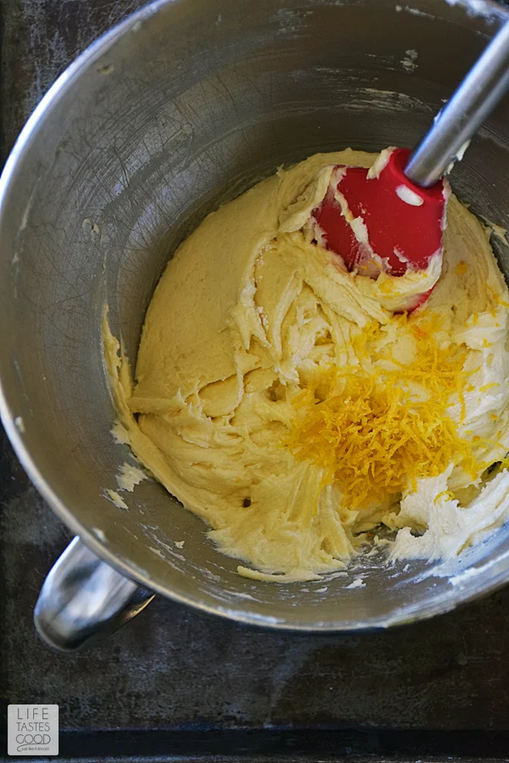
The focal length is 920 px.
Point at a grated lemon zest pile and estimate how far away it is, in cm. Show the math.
Position in the image: (384, 419)
Endpoints: (299, 459), (472, 371)
Size in the image = sqrt((472 - 299)^2 + (459 - 371)^2) = 194 px
True size ≈ 7.8 cm
Depth = focal length * true size / size in the image = 920 * 7.8 / 194 = 37.0 cm
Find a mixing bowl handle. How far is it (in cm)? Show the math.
Position in the image: (85, 599)
Endpoints: (36, 624), (128, 578)
Size in the image = sqrt((128 - 36)^2 + (624 - 578)^2) = 103 px
True size ≈ 3.6 cm
Depth = focal length * true size / size in the image = 920 * 3.6 / 103 = 32.2 cm
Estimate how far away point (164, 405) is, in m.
0.369
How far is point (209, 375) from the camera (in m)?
0.374
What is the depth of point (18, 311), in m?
0.327
